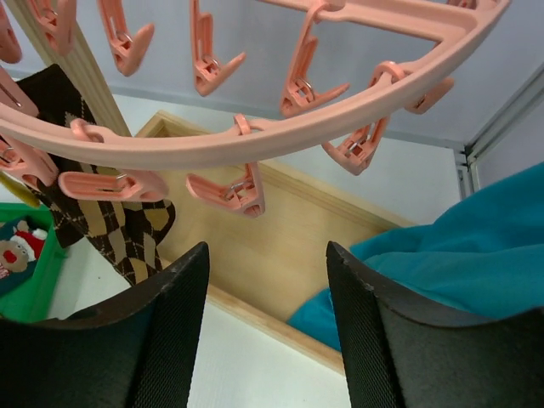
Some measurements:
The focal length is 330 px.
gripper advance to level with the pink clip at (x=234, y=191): 3.1 centimeters
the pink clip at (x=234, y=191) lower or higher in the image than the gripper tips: higher
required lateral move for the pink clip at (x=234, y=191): left
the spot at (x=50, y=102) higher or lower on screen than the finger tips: higher
